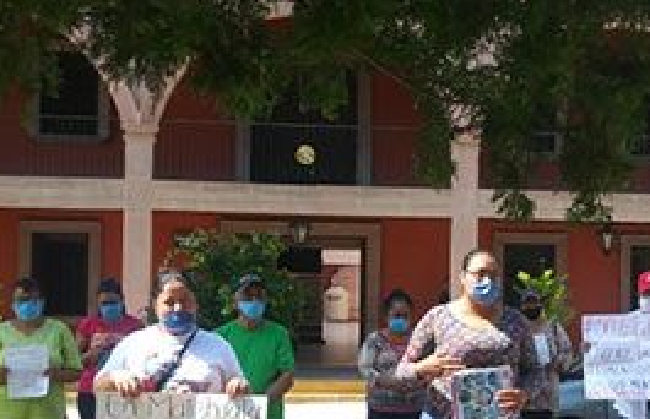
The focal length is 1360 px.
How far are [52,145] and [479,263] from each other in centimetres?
1975

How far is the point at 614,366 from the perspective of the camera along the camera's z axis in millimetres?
8713

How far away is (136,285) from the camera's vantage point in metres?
22.4

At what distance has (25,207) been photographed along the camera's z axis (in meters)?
22.9

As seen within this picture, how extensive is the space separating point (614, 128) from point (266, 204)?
15.5m

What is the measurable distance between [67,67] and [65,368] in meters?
17.4

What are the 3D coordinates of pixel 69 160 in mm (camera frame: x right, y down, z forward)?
(-4605, -876, 25172)

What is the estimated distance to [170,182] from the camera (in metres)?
22.9

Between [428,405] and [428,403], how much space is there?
0.02m

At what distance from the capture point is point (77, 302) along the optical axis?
83.1 ft

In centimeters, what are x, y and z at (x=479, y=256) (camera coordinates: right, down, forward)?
(73, 22, 637)

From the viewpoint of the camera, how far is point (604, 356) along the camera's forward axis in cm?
881

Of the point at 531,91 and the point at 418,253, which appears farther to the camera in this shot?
the point at 418,253

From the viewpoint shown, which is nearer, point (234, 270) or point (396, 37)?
point (396, 37)

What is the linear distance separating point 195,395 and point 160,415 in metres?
0.17

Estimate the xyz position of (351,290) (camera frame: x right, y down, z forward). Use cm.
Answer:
(71, 211, 3538)

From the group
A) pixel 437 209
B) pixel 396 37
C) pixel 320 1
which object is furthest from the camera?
pixel 437 209

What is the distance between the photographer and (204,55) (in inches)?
338

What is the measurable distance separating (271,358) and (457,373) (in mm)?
2100

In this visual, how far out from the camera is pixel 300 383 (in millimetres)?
21986

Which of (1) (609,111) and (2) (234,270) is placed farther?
(2) (234,270)

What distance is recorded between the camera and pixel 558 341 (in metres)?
10.7

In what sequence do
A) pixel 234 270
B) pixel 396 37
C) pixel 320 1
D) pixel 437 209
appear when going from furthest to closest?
1. pixel 437 209
2. pixel 234 270
3. pixel 396 37
4. pixel 320 1
